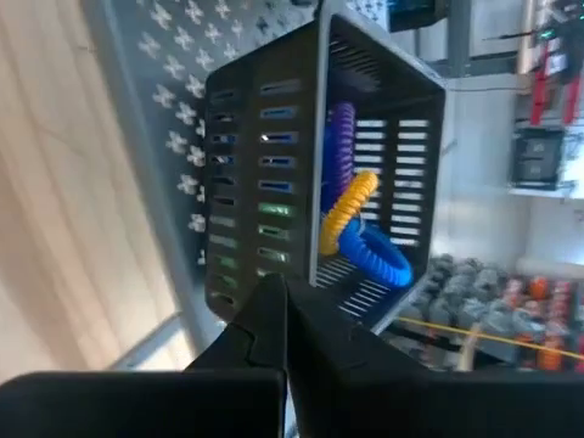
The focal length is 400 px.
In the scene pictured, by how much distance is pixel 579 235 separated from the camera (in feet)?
9.252

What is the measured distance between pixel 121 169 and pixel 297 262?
0.595 ft

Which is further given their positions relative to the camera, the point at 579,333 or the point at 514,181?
the point at 514,181

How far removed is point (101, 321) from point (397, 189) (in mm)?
223

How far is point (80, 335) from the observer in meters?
0.252

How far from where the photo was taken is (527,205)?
295.1 cm

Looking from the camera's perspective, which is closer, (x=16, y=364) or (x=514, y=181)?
(x=16, y=364)

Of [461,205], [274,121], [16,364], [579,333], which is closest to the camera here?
[274,121]

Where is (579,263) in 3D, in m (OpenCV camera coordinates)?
(1.906, 0.297, 2.824)

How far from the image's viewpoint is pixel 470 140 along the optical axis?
3067 millimetres

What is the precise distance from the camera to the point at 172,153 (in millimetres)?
138

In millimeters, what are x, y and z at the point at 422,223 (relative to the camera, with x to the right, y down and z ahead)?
(83, 3, 262)

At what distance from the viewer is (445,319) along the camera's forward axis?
8.474ft

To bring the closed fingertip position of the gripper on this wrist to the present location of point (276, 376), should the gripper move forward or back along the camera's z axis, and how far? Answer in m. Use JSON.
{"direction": "back", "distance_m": 0.074}

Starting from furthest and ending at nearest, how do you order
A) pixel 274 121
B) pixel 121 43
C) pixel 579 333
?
pixel 579 333 → pixel 274 121 → pixel 121 43

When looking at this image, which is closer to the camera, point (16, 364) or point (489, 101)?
point (16, 364)

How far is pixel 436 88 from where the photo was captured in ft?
0.793

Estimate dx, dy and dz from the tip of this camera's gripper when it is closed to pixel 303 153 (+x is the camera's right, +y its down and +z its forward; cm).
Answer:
(0.5, -4.1, 2.5)

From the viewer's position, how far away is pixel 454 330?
2520 mm

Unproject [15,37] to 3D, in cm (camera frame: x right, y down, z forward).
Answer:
(-15.1, -10.0, 19.9)

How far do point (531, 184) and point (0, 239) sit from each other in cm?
322.1

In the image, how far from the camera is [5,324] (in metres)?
0.211

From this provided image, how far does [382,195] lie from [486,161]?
310.0 centimetres

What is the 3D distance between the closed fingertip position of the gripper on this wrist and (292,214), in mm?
35

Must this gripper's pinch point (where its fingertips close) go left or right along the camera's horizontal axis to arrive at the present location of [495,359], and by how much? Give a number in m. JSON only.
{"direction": "right", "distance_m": 1.106}

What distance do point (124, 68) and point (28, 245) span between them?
0.158 metres

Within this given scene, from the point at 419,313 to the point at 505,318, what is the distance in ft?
1.602
